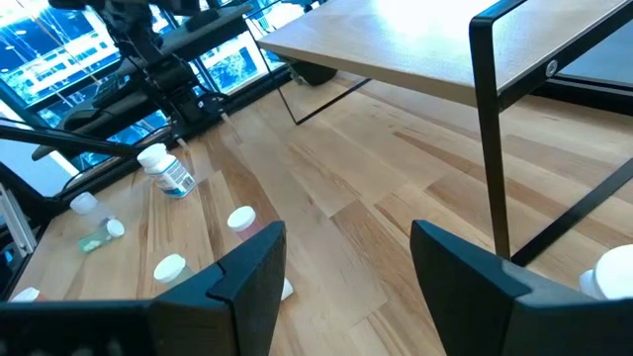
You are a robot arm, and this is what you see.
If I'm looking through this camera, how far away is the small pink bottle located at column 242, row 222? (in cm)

29.4

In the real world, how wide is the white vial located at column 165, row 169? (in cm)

4.7

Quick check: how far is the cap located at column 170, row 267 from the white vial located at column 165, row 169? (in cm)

22.9

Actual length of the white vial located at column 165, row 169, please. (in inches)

3.5

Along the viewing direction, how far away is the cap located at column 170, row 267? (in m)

0.284

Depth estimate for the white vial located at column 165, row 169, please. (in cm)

47.0

